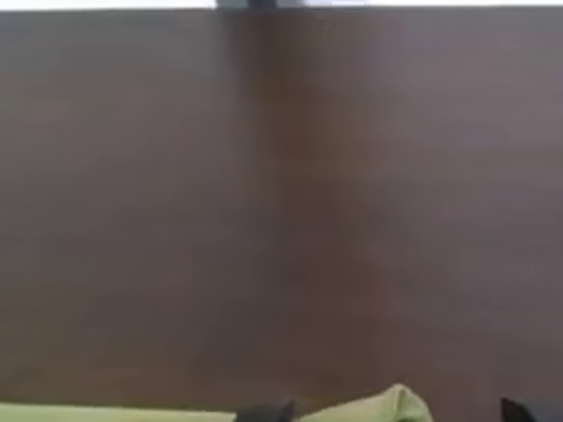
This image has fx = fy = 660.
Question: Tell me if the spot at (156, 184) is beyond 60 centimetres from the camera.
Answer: No

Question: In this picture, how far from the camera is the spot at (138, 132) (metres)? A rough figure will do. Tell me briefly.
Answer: The range from the camera to the spot at (138, 132) is 0.44 metres.

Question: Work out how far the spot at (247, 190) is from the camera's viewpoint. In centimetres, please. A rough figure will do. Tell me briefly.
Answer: The spot at (247, 190) is at a depth of 37 centimetres.

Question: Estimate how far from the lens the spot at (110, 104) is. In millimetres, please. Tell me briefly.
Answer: The estimated depth of the spot at (110, 104) from the camera is 474 millimetres.

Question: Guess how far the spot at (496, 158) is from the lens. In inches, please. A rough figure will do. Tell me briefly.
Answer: From the viewpoint of this photo, the spot at (496, 158) is 14 inches away.

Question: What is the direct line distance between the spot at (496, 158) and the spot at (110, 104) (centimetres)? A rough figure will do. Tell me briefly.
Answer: Straight-line distance, the spot at (496, 158) to the spot at (110, 104): 27 centimetres.

